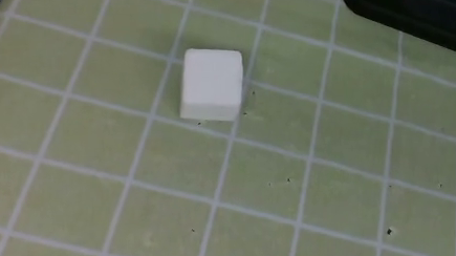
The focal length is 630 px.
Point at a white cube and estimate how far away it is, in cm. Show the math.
Location: (213, 71)
Edge pixels: (210, 119), (214, 50)
Apparent size = √((214 - 210)² + (119 - 50)²) = 69 px
True size ≈ 4.3 cm
Distance from the camera = focal length · true size / apparent size = 630 · 4.3 / 69 = 39.3 cm
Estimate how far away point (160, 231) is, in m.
0.357
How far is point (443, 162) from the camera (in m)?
0.425
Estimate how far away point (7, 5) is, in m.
0.409
